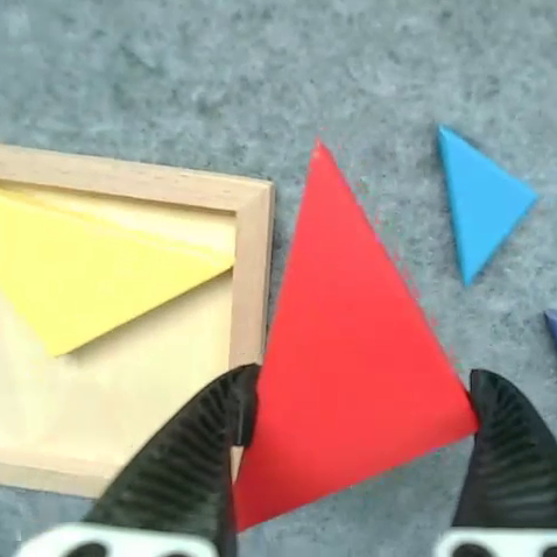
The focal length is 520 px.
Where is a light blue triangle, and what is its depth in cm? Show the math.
Pixel: (489, 201)
Opposite edges: (451, 206), (534, 192)
Span in pixels = √((534 - 451)² + (206 - 192)²) = 84 px
Real span ≈ 2.3 cm
Depth = focal length · real span / span in pixels = 520 · 2.3 / 84 = 14.2 cm
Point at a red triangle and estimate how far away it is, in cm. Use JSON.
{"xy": [362, 393], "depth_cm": 11.6}
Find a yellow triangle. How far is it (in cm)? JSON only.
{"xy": [79, 274], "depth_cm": 16.1}
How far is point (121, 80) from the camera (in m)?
0.153
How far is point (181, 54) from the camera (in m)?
0.150
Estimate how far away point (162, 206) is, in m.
0.157
